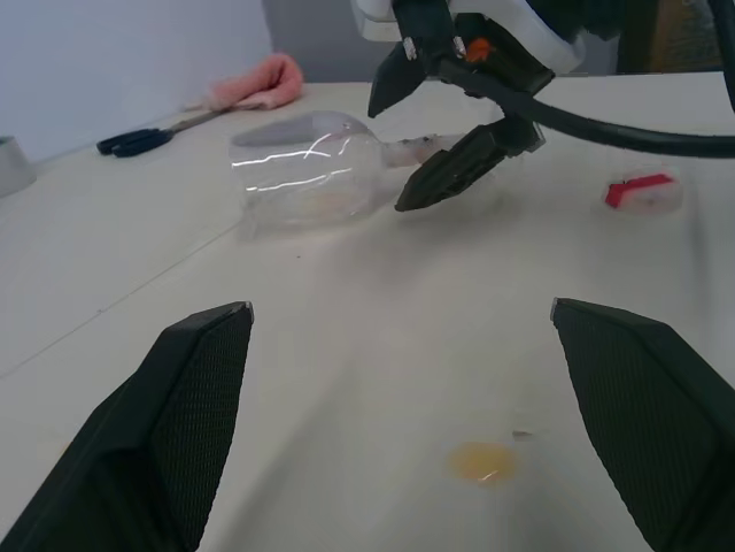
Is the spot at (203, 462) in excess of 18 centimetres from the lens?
No
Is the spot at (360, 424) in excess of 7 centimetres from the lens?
Yes
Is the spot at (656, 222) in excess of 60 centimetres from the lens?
No
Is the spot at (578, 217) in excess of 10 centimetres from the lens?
Yes
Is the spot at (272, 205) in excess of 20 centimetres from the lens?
Yes
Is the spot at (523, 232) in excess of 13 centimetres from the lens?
Yes
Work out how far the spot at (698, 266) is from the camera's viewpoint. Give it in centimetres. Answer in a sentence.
I'd say 21.2 centimetres.
